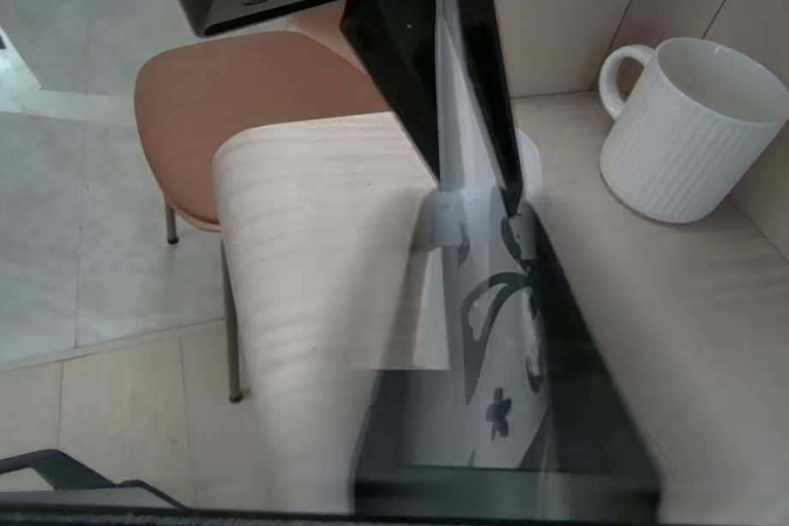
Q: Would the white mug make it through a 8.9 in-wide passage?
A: Yes
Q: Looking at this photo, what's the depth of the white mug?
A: 12.5 in
